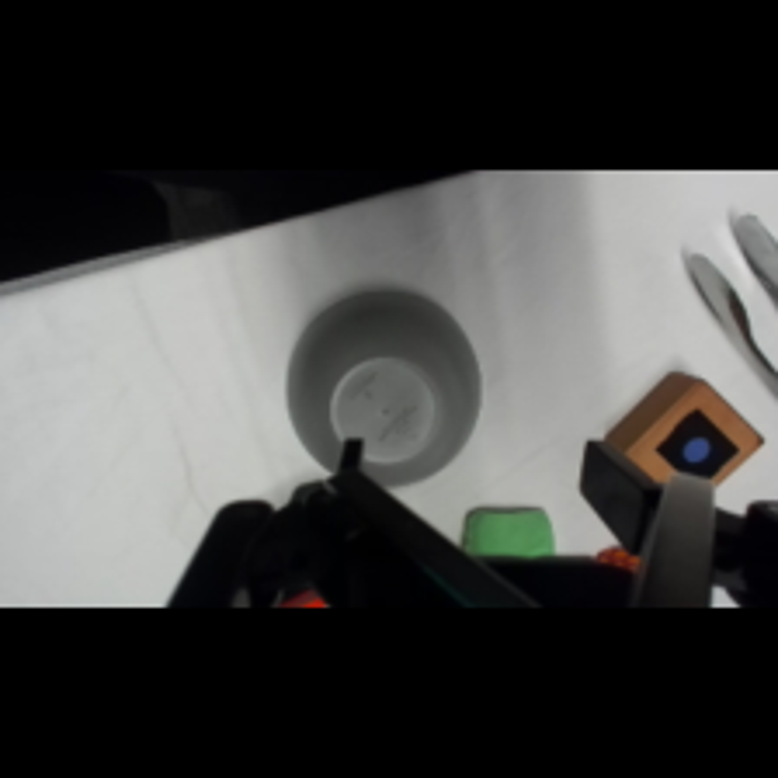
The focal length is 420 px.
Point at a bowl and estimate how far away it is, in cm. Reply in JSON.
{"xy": [383, 383], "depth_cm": 31.4}
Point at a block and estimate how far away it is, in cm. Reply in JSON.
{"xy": [685, 442], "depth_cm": 36.0}
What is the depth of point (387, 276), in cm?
35.6
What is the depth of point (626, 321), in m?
0.372
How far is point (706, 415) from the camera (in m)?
0.354
